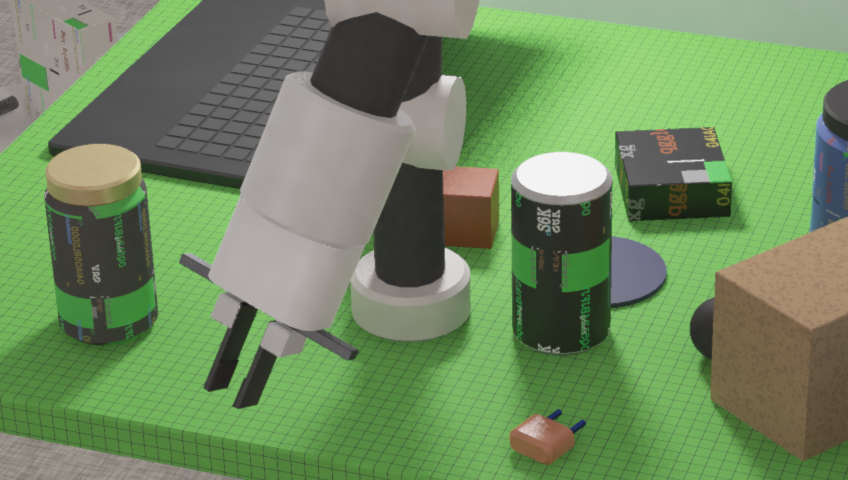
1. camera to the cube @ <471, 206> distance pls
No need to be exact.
Roughly 1.8 meters.
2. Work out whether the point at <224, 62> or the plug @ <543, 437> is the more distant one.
The point at <224, 62>.
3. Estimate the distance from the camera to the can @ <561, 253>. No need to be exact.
Roughly 1.6 meters.
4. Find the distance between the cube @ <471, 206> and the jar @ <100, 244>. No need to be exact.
Roughly 0.3 meters.
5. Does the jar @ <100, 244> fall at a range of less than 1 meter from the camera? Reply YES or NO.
NO.
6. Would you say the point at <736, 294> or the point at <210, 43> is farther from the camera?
The point at <210, 43>.
